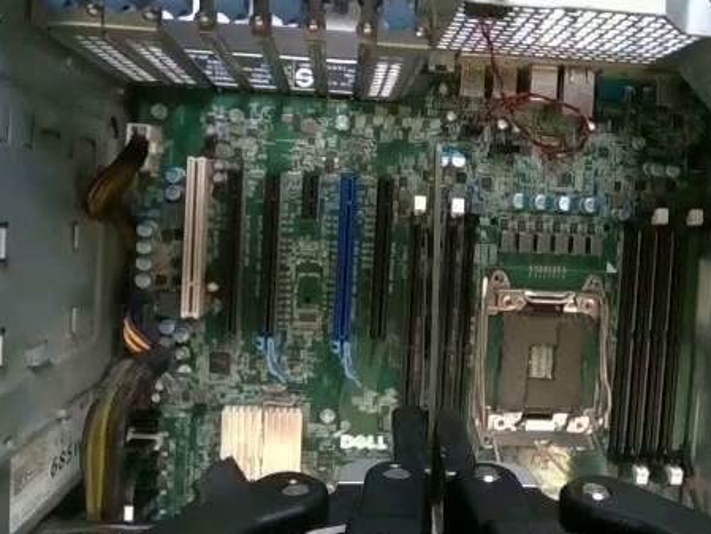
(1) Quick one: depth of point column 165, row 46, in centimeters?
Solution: 25.8 centimeters.
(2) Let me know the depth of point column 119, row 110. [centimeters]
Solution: 33.4 centimeters.
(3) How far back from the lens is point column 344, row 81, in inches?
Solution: 12.1 inches.
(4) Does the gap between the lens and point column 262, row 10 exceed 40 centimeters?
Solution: No.
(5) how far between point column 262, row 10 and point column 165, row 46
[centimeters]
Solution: 5.4 centimeters.
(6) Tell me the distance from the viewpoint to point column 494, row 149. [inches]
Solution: 13.7 inches.
